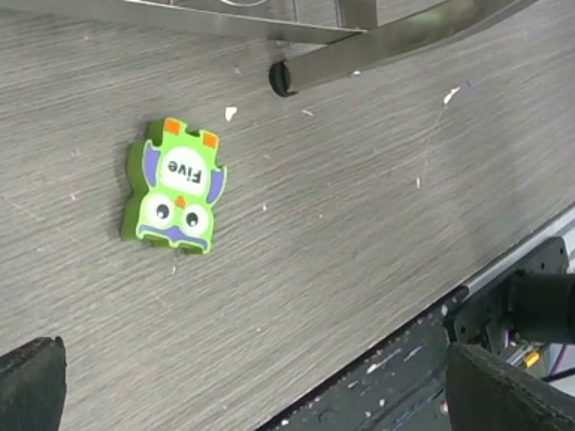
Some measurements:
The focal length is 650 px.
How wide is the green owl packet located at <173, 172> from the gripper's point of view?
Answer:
roughly 5.3 cm
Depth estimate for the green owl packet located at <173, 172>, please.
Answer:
roughly 35.3 cm
